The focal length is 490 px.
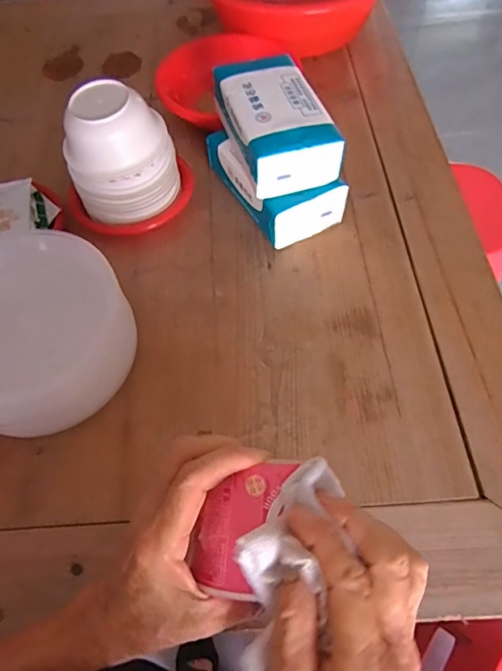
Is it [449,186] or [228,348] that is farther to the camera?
[449,186]

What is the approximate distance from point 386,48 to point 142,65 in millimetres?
379

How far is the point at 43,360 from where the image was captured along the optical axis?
15.81 inches

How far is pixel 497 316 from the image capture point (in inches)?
18.93

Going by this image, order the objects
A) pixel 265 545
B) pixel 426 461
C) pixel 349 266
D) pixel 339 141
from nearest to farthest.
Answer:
pixel 265 545 → pixel 426 461 → pixel 339 141 → pixel 349 266

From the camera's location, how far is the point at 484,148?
6.000 feet

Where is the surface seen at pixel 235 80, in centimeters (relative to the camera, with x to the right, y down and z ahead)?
(-1.7, -26.9, 51.5)

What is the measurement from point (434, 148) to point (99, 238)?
43.1 cm

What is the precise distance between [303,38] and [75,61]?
35.7 centimetres

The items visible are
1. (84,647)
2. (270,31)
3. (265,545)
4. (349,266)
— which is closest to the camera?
(265,545)

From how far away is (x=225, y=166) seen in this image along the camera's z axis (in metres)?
0.560

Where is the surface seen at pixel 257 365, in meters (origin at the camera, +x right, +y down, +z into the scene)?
(0.007, 0.029, 0.470)

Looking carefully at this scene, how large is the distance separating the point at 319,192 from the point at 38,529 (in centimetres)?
41.0

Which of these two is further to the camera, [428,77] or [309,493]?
[428,77]

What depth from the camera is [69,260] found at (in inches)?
17.44

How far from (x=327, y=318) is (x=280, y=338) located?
0.053 m

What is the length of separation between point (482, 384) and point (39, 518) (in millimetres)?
403

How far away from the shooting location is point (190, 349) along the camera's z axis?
47.9cm

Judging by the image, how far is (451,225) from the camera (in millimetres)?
547

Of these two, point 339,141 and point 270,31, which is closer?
point 339,141

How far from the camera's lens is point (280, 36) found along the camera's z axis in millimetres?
699

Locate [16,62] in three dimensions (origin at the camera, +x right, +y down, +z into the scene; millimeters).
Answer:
(-374, -435, 779)

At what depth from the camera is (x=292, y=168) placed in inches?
18.95
